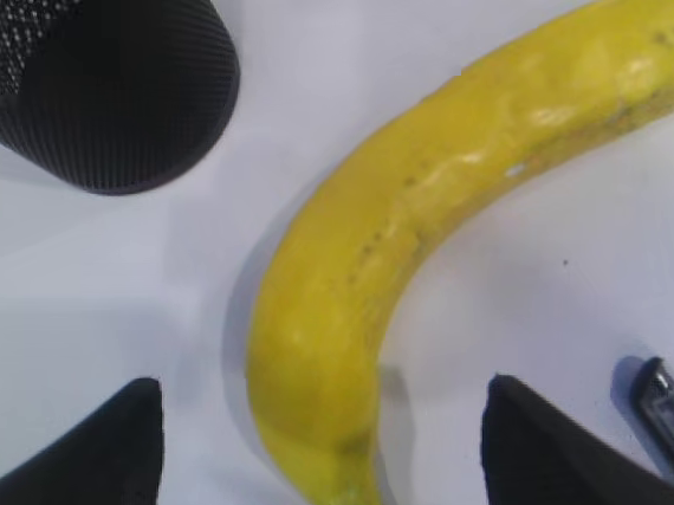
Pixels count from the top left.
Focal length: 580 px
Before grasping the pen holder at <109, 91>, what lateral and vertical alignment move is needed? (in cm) 5.3cm left; 6.1cm up.
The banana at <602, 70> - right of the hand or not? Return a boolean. True
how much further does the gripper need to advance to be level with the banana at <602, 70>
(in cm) About 4.5cm.
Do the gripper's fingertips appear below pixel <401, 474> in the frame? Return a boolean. False.
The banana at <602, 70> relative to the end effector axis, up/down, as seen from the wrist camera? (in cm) 6.6cm up.
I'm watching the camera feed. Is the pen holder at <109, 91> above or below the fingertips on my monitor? Above.
